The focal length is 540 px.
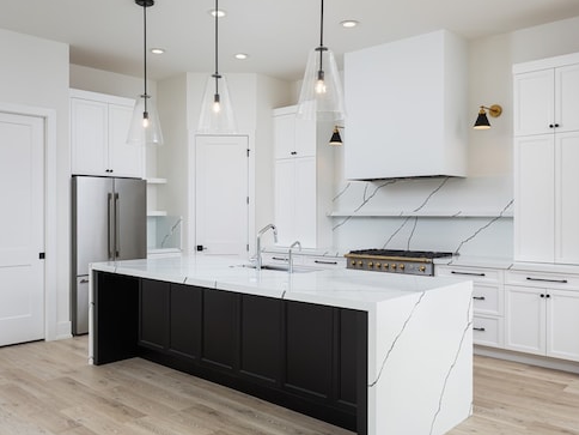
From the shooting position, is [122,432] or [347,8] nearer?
[122,432]

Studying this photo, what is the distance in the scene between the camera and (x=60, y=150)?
542cm

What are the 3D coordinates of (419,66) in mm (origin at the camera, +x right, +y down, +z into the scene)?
(1232, -1427, 5089)

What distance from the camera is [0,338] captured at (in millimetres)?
5029

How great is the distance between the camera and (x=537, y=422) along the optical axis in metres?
3.14

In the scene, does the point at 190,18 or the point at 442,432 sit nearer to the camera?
the point at 442,432

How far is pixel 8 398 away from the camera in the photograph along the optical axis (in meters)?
3.61

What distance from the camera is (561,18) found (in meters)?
4.70

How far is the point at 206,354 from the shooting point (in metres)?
3.78

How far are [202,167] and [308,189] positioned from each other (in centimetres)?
130

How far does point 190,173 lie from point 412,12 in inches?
124

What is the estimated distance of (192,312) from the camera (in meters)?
3.89

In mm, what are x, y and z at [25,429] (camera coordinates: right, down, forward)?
(-1506, 1210, 3076)

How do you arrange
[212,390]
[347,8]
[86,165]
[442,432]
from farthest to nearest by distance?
[86,165]
[347,8]
[212,390]
[442,432]

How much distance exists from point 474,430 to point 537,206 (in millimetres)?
2200

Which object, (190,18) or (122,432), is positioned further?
(190,18)

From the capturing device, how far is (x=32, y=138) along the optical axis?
5.25 metres

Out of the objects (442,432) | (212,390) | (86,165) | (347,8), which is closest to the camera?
(442,432)

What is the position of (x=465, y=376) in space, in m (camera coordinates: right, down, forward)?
(1.07, 0.96, 3.20)

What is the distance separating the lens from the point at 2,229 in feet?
16.5

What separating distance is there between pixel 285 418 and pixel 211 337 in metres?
0.83

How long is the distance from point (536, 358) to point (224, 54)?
13.9 feet

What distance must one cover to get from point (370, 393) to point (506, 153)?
11.0 ft
